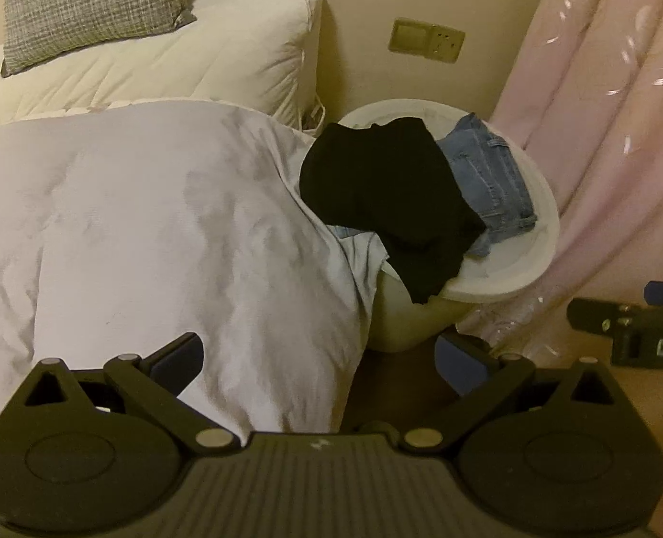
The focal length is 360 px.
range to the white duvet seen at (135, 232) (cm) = 38.5
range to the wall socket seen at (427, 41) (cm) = 64.8
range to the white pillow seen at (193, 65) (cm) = 46.9
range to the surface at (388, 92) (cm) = 76.6
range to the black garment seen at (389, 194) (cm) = 45.4
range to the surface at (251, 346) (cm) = 37.3
